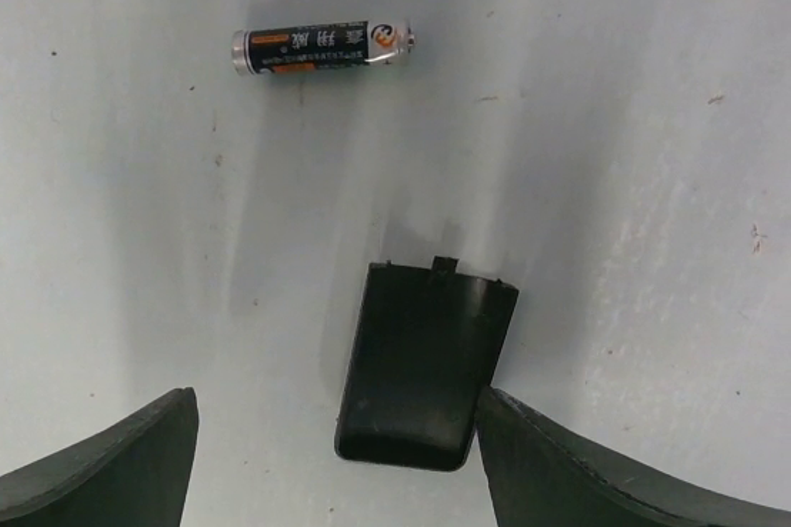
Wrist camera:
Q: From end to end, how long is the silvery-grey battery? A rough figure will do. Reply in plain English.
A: A ruler laid along the silvery-grey battery would read about 4 centimetres.
